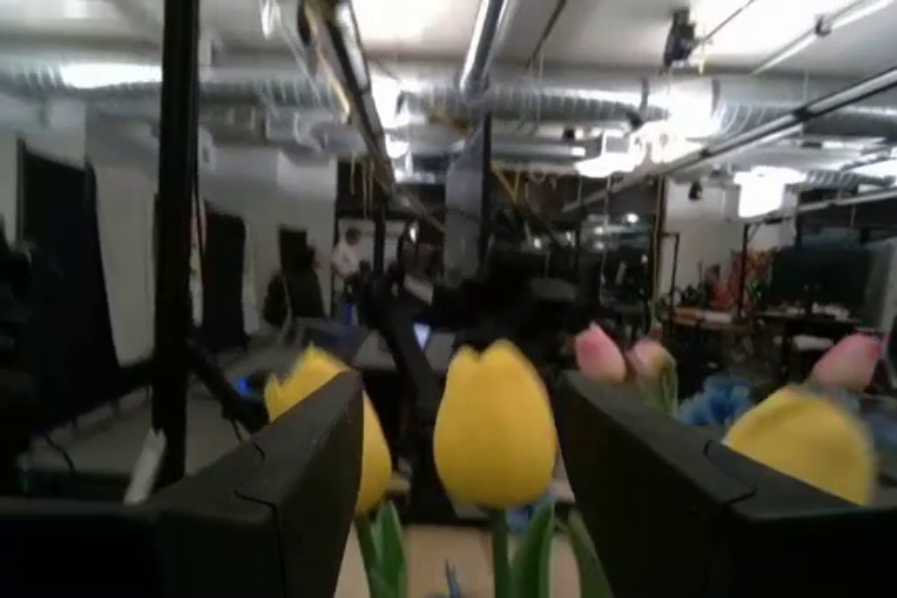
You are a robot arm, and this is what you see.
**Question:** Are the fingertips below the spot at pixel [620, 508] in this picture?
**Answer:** No.

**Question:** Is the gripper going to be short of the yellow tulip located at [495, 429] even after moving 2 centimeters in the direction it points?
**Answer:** Yes.

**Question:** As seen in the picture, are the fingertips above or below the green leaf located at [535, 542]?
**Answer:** Above.

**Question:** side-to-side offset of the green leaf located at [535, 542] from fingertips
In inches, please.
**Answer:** Right by 1.1 inches.

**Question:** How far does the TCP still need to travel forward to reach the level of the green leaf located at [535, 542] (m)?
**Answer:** 0.039 meters.

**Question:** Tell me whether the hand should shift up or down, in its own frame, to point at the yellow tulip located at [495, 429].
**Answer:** Down.

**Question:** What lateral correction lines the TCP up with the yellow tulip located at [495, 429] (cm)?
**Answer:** Right by 1.3 centimeters.

